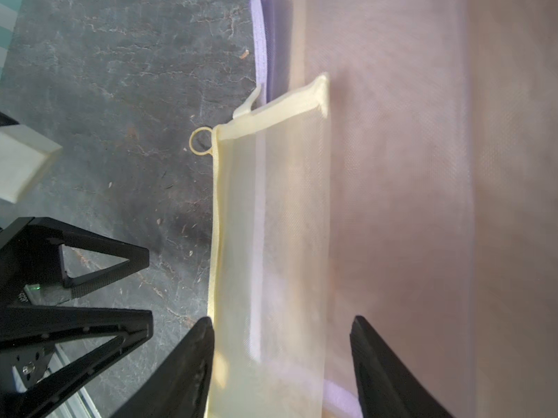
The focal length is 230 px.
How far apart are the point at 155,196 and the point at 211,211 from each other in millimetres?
68

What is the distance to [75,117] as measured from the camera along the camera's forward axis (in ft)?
0.914

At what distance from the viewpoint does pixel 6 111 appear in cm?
34.7

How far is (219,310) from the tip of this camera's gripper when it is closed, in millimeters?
112

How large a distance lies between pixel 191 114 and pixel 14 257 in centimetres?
15.0

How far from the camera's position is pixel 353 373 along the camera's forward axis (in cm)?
14.5

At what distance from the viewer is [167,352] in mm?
221

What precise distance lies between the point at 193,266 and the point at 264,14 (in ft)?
0.611

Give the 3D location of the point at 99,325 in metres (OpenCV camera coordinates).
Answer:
(-0.098, 0.059, 0.132)

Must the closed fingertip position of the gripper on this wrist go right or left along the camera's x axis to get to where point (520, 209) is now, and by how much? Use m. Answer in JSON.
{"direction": "right", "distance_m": 0.110}

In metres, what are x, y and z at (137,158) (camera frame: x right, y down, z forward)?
(-0.142, -0.048, 0.237)

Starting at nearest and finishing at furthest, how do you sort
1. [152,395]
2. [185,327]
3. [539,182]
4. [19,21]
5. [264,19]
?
[152,395] < [539,182] < [264,19] < [185,327] < [19,21]

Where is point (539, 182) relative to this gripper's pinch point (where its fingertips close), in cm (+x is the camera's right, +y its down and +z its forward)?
(11.6, -5.9, 0.7)

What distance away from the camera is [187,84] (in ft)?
0.689

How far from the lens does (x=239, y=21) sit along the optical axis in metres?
0.187

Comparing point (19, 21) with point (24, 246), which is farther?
point (19, 21)

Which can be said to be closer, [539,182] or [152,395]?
[152,395]

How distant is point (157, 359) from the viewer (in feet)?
0.741

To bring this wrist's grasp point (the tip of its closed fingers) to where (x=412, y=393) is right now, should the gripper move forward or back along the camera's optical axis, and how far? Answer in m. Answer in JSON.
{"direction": "back", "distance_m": 0.036}

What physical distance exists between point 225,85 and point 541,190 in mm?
207

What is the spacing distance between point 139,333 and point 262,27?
0.637ft

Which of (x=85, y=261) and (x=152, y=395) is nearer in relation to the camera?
(x=152, y=395)

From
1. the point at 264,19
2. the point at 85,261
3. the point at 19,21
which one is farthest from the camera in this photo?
the point at 19,21

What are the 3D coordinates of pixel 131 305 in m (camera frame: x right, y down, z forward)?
(-0.148, 0.090, 0.240)

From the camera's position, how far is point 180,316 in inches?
8.44

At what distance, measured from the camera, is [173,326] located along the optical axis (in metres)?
0.218

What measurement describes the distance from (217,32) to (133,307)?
0.254 meters
